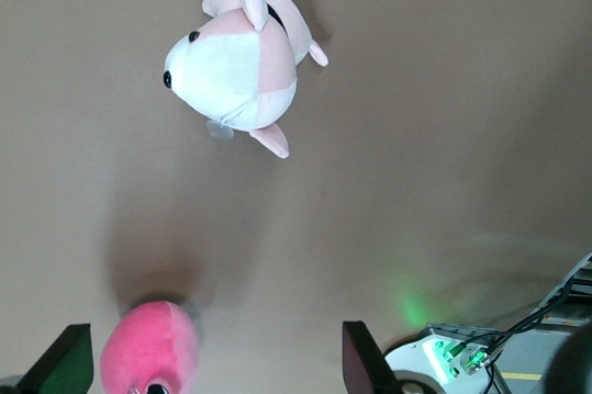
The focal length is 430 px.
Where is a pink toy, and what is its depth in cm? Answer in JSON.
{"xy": [151, 350], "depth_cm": 61.2}
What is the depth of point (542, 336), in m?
0.803
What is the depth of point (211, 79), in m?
0.341
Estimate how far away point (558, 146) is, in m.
0.589
